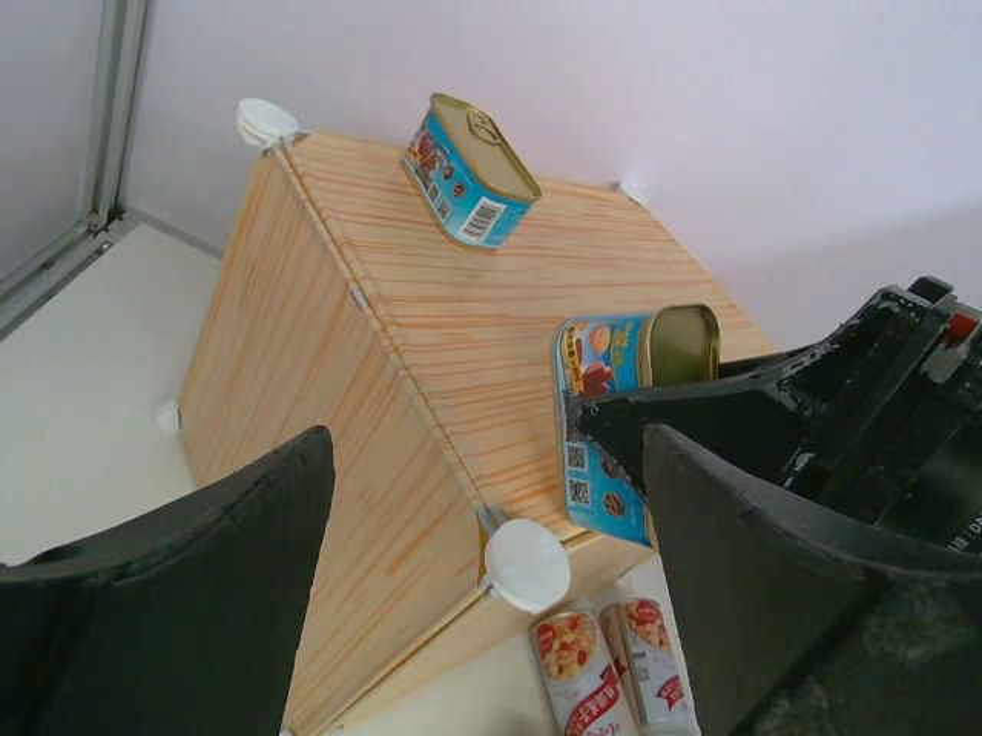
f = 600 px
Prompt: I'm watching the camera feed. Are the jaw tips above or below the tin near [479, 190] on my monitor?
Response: In the photo, the jaw tips are below the tin near [479, 190].

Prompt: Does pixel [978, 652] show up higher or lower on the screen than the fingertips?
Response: In the shot, pixel [978, 652] appears lower than the fingertips.

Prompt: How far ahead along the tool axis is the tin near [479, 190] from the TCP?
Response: Roughly 23.3 centimeters ahead of the tips.

